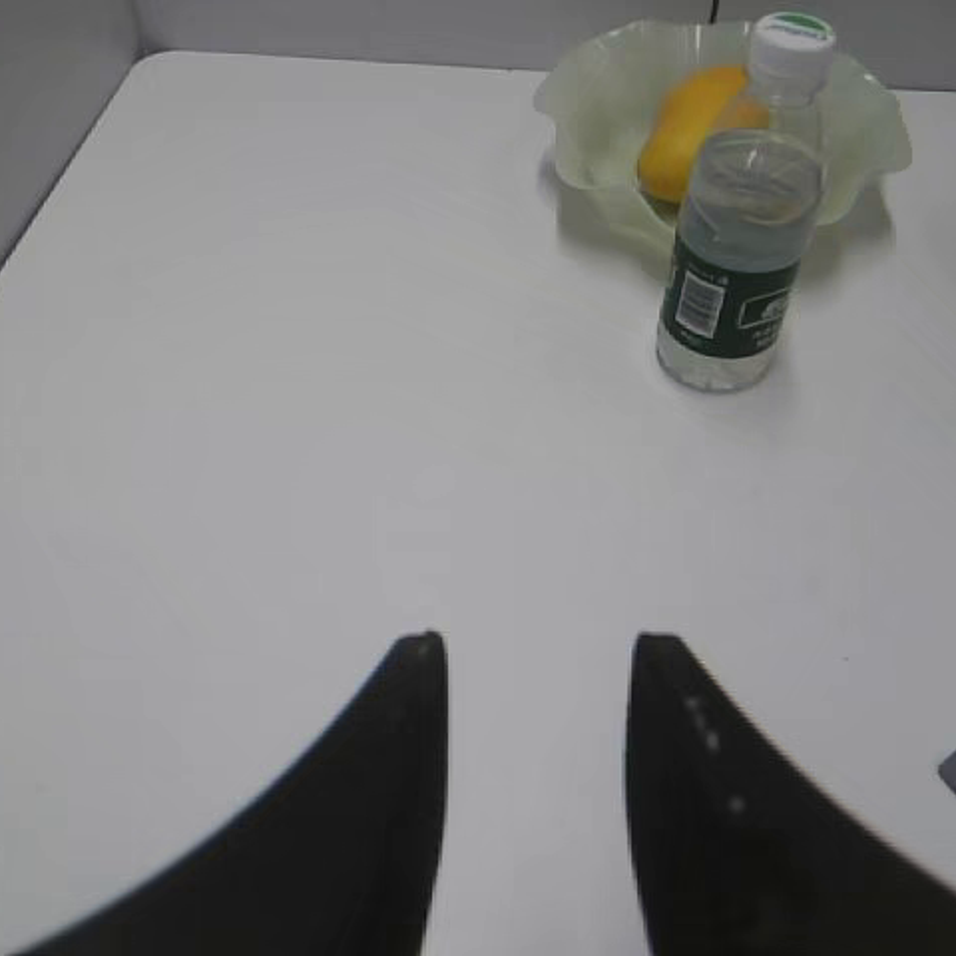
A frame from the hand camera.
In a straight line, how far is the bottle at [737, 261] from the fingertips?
Approx. 34.0 cm

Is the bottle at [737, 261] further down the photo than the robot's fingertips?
No

